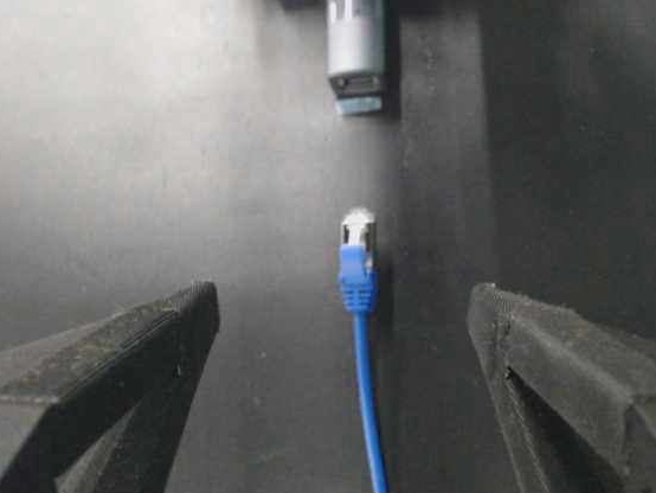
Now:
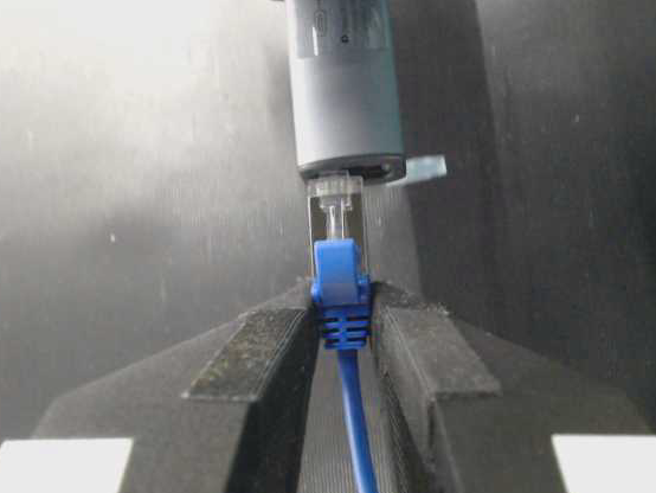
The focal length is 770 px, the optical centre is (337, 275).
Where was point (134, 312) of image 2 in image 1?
[156, 189]
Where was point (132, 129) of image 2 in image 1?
[168, 61]
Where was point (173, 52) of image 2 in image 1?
[205, 10]
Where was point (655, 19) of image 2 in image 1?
[550, 12]
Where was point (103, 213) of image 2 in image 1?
[140, 118]
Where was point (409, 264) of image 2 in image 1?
[365, 166]
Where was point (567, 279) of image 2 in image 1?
[478, 181]
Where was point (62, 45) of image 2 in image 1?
out of view
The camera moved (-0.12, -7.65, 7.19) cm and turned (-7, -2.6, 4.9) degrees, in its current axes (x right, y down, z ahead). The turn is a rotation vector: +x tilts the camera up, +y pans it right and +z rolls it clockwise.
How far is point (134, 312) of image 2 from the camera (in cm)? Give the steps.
In image 1: (156, 189)
Lens distortion: small
Without the rotation = (156, 189) rotated by (7, 2.6, -4.9) degrees = (178, 108)
Parallax in y = 108 - 312 = -204 px
Pixels from centre = 108 - 275 = -167 px
Depth = (focal length * move down - pixels from centre * move ahead) / parallax = (770 * (-7.65) - (-167) * 7.19) / (-204) = (-5890.5 - (-1200.73)) / (-204) = -4689.77 / (-204) = 23.0 cm
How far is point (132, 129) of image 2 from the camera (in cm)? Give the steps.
In image 1: (168, 61)
Lens distortion: small
Without the rotation = (168, 61) rotated by (7, 2.6, -4.9) degrees = (176, -27)
Parallax in y = -27 - 129 = -156 px
Pixels from centre = -27 - 275 = -302 px
Depth = (focal length * move down - pixels from centre * move ahead) / parallax = (770 * (-7.65) - (-302) * 7.19) / (-156) = (-5890.5 - (-2171.38)) / (-156) = -3719.12 / (-156) = 23.8 cm
